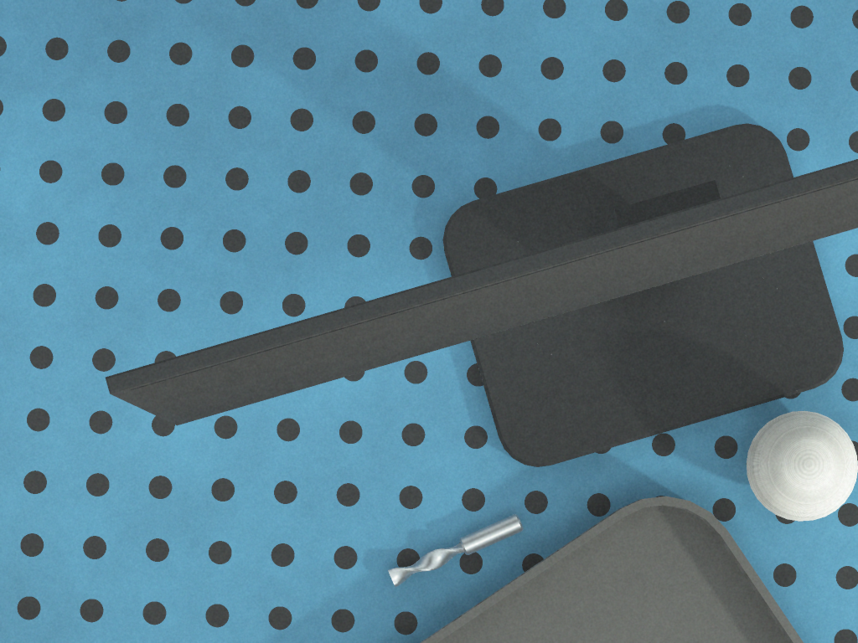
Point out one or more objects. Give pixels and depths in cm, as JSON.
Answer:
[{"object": "ball", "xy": [802, 465], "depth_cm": 172.8}]

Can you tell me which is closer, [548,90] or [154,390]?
[154,390]

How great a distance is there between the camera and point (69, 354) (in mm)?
1799

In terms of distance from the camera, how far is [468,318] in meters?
1.505

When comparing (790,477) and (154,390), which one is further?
(790,477)

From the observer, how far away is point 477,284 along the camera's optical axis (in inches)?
52.41

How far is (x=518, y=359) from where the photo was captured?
1789mm

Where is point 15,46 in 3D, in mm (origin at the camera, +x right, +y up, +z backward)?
(-257, 171, -1814)

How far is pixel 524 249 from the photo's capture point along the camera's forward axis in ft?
5.887

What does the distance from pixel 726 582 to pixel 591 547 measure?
3.35 inches

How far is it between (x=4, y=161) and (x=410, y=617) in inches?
14.89

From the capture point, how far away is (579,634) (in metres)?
1.783

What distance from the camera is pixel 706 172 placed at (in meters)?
1.798

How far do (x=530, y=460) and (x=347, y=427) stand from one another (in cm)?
11.5

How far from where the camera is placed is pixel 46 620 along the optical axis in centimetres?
178.7

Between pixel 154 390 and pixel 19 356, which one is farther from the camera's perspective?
pixel 19 356

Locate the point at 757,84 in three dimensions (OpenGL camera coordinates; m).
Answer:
(0.204, 0.148, -1.812)

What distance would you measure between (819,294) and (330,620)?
0.362m
